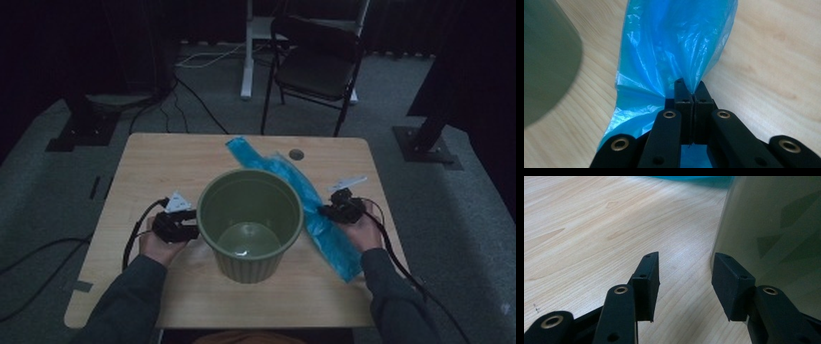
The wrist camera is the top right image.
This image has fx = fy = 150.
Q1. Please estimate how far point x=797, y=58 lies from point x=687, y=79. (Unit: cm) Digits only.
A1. 14.7

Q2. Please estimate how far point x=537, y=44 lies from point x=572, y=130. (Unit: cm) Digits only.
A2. 8.2

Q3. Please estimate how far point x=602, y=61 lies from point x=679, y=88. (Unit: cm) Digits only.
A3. 11.9

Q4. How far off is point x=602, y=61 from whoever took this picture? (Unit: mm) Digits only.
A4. 174

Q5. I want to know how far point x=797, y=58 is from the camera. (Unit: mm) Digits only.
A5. 168

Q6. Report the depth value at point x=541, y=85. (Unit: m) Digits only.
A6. 0.134

